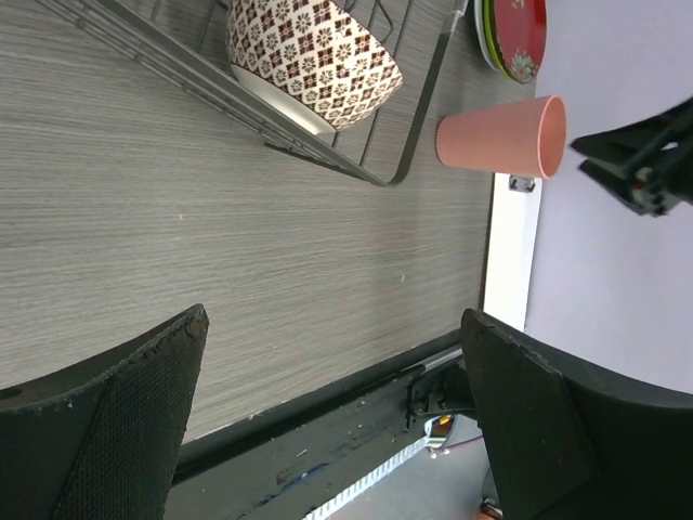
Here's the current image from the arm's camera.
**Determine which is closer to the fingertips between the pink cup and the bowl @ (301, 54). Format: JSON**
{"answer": "bowl"}

